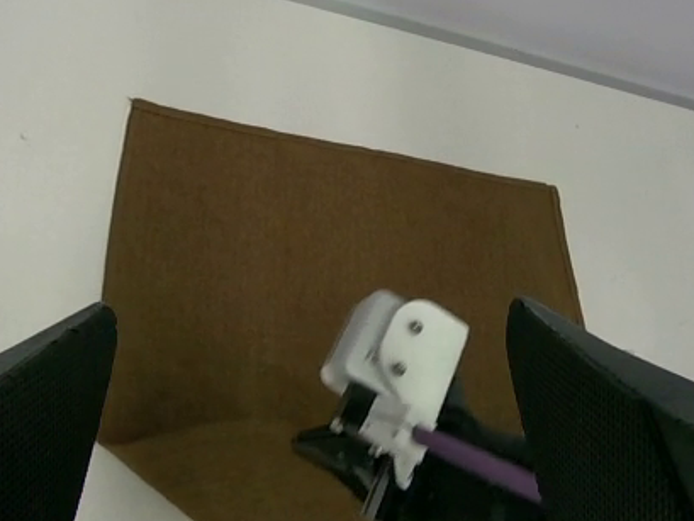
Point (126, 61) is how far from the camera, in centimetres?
Around 59.6 cm
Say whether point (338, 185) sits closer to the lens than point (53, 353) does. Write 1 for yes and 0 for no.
0
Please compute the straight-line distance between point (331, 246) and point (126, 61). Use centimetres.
Around 25.6 cm
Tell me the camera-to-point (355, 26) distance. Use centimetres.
Around 73.3 cm
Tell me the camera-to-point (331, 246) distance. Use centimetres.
Around 61.5 cm
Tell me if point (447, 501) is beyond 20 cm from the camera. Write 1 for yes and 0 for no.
1
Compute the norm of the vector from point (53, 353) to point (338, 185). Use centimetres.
Around 53.9 cm
